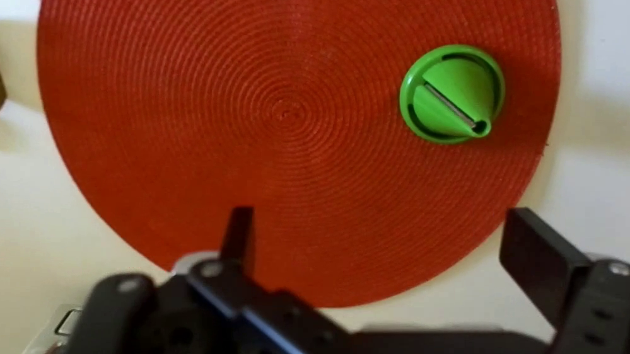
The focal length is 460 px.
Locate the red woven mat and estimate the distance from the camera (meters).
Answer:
[267,178], 0.369 meters

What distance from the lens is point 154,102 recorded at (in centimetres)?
34.2

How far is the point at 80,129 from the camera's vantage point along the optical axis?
1.153 ft

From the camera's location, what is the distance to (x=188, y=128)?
0.351 m

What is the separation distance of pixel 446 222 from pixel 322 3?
0.651ft

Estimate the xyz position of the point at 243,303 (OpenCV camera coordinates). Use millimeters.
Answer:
(-15, 27, 96)

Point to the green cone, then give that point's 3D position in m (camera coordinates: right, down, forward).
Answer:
(451, 94), at (0.084, -0.051, 0.291)

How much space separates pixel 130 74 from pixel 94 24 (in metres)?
0.040

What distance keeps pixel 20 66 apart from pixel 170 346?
0.308 meters

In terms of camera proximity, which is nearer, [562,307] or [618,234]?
[562,307]

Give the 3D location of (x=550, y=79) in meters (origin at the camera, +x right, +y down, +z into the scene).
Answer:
(0.164, -0.069, 0.330)

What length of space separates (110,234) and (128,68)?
15.1cm

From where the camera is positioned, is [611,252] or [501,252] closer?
[501,252]

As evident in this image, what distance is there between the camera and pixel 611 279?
11.4cm

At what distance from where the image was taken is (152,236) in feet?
1.299

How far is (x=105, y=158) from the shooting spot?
0.363 meters

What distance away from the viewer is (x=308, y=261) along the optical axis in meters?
0.404

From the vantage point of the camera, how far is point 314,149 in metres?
0.356

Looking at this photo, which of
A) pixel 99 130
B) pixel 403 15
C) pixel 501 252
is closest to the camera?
pixel 501 252
